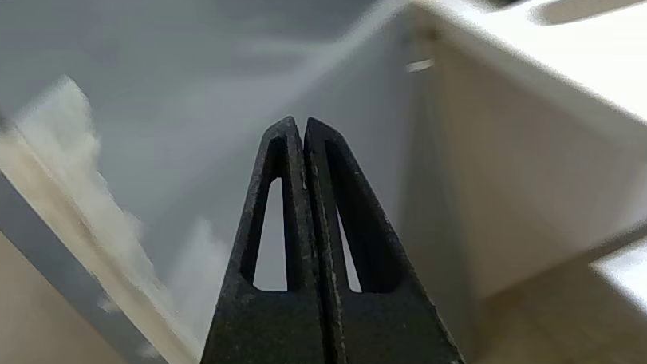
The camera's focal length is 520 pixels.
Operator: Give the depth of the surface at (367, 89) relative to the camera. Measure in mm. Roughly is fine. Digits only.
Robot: 710
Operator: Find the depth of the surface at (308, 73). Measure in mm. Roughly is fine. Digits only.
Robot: 659
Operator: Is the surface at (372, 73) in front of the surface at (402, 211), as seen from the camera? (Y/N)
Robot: Y
